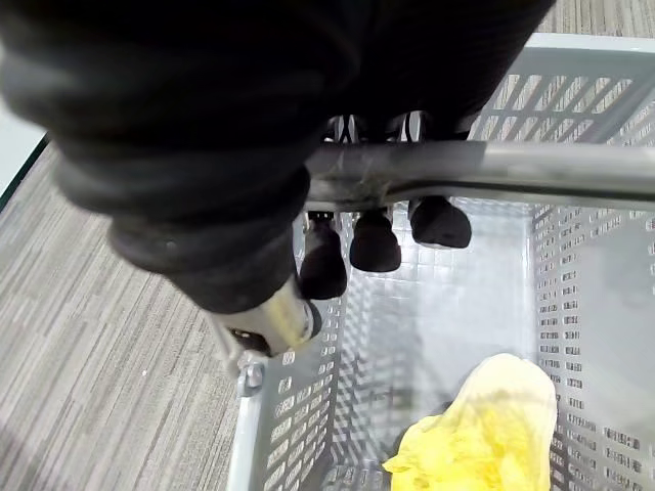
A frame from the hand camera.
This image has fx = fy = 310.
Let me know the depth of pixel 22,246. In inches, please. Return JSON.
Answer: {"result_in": 40.2}
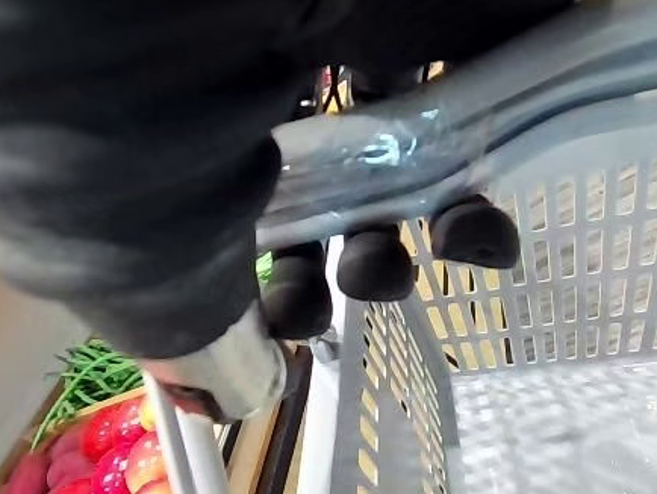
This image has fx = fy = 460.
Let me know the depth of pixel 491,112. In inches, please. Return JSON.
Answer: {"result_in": 3.3}
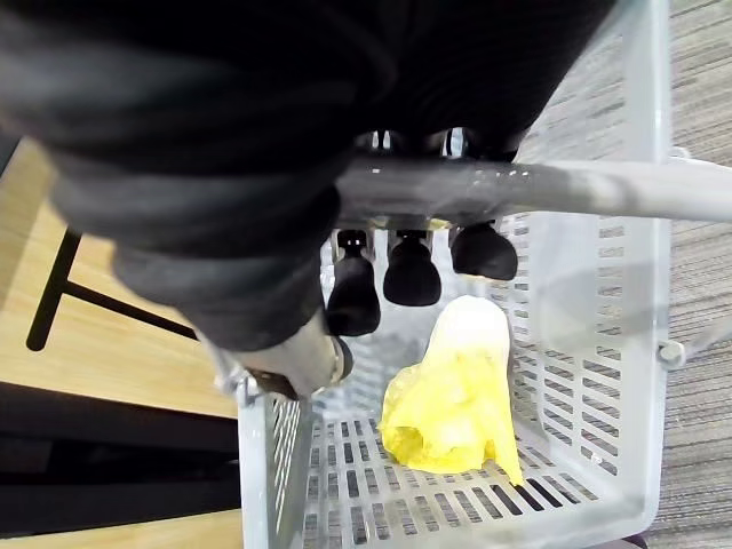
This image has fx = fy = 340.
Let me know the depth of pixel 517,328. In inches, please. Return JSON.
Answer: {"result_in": 12.8}
